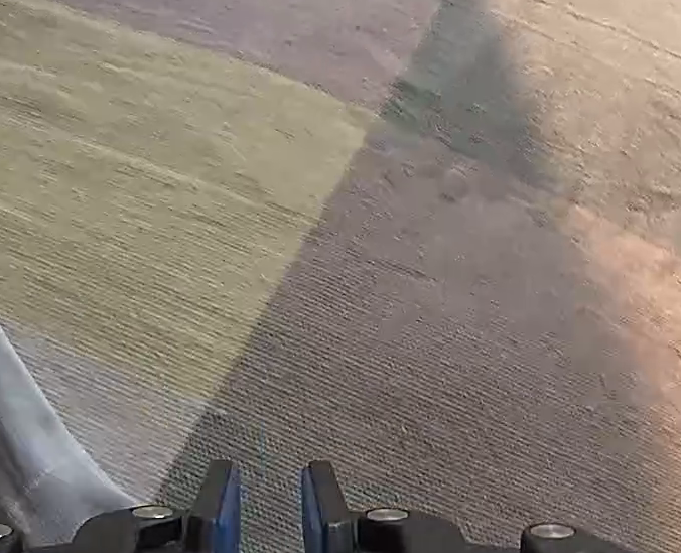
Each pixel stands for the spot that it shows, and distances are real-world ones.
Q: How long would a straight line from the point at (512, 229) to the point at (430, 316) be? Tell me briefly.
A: 4.9 centimetres
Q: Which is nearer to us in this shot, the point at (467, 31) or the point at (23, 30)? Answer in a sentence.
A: The point at (23, 30) is nearer.
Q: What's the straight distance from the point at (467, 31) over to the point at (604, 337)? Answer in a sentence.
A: The distance is about 14.5 centimetres.
